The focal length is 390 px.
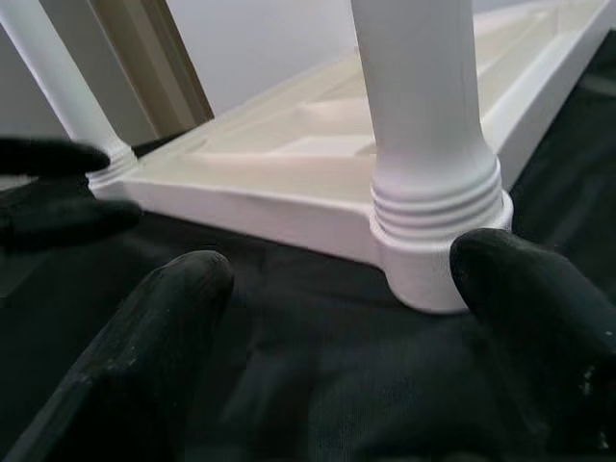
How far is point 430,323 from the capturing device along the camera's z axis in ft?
0.49

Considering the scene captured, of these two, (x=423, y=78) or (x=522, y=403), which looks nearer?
(x=522, y=403)

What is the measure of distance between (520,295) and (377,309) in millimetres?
95

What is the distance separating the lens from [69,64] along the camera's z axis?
34.8 cm

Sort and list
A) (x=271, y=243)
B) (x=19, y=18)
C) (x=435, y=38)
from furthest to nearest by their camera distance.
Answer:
(x=19, y=18) > (x=271, y=243) > (x=435, y=38)

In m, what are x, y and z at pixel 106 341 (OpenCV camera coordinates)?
(-0.031, 0.018, 0.060)

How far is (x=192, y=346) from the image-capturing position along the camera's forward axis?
7.3 centimetres

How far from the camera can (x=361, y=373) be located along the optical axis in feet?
0.47

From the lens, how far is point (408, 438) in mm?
120

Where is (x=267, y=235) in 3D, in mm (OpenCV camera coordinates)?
(-23, 7, 222)

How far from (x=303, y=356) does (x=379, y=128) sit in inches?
3.71

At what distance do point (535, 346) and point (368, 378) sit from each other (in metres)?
0.08

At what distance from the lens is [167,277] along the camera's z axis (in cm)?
7.5

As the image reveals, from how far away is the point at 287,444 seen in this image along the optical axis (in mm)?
135

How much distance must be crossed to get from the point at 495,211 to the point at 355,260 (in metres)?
0.07

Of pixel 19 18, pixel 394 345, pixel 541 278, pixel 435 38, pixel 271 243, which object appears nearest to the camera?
pixel 541 278

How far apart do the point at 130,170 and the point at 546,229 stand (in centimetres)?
34.8

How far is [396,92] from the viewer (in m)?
0.12

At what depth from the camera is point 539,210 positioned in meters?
0.18

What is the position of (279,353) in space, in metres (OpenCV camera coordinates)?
(-0.011, 0.055, 0.163)

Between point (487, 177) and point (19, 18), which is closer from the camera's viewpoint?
point (487, 177)

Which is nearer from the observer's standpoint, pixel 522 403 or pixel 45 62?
pixel 522 403

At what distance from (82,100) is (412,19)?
349mm
